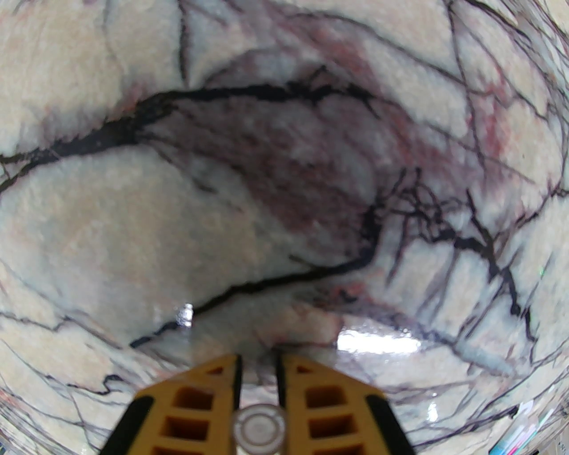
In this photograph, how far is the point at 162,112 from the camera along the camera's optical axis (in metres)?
0.074

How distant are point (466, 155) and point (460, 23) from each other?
0.046 meters

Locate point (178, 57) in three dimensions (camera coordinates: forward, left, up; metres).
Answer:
(0.071, 0.022, 0.044)

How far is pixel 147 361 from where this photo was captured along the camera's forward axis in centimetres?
9.5

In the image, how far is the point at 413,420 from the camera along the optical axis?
0.100m

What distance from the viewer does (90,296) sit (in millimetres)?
90

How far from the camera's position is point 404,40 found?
0.215 feet

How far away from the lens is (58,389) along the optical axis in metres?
0.107

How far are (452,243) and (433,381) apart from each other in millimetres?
64

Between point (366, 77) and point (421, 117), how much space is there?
20mm

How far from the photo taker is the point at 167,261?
85 mm

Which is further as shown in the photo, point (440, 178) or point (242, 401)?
point (242, 401)

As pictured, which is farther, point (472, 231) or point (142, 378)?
point (142, 378)

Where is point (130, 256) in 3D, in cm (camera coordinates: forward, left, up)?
(8.5, 3.9, -1.2)

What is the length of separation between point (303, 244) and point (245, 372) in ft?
0.167

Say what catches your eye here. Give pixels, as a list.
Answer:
- small clear cap (259,426)

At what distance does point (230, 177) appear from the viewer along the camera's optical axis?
7.8 cm
